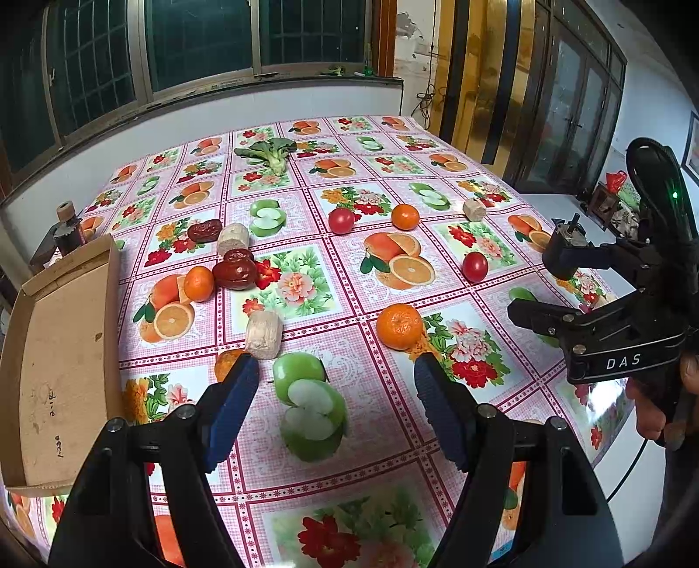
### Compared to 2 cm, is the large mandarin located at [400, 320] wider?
Yes.

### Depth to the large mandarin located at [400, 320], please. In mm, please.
199 mm.

